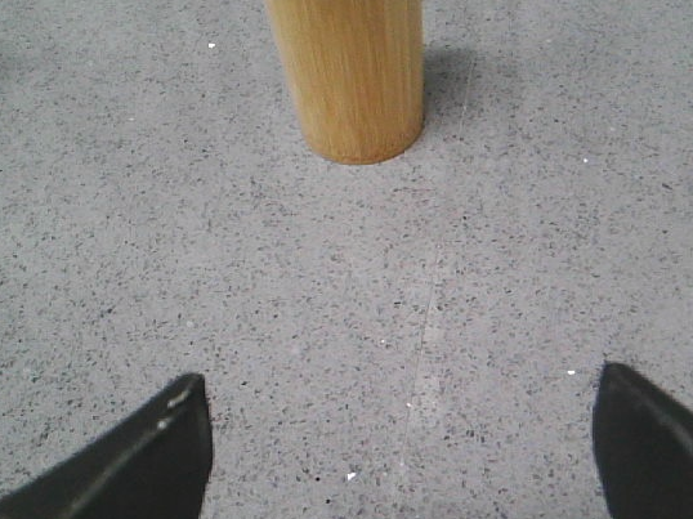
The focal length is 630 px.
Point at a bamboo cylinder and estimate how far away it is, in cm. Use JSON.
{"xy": [343, 5], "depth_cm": 29.7}
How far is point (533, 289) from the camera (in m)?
0.329
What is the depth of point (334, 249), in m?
0.350
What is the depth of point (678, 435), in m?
0.087
